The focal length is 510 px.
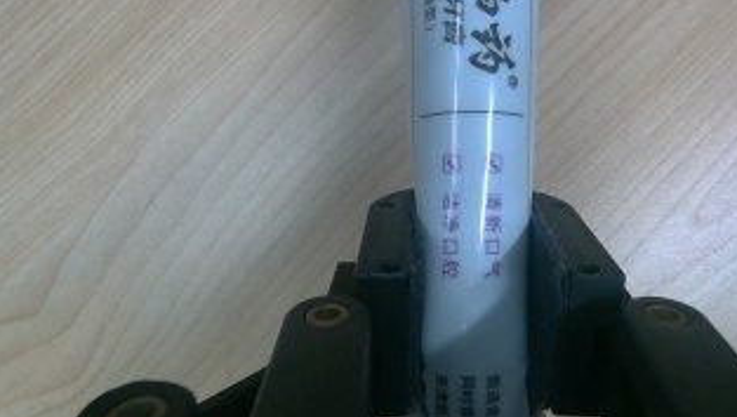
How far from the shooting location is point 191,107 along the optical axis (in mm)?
169

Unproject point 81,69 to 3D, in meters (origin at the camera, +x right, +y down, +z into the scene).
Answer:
(-0.093, -0.045, 0.176)

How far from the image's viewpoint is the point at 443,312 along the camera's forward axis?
76 mm

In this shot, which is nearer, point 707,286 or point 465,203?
point 465,203

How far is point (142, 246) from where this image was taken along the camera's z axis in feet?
0.554

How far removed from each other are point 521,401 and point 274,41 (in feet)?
0.435

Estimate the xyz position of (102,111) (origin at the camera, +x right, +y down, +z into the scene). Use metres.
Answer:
(-0.085, -0.031, 0.174)

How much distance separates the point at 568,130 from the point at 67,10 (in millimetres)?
166

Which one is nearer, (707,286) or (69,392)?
(707,286)

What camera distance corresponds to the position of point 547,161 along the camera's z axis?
14.8 cm

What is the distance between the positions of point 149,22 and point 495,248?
0.487 feet

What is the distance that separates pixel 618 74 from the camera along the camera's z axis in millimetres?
146

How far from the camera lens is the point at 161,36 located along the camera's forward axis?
17.2 centimetres

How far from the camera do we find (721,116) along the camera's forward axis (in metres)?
0.140

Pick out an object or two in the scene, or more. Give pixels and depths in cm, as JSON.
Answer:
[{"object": "white toothpaste tube", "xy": [474, 114], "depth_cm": 7.3}]

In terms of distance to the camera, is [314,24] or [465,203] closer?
[465,203]

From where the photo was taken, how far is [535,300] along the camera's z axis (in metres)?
0.076
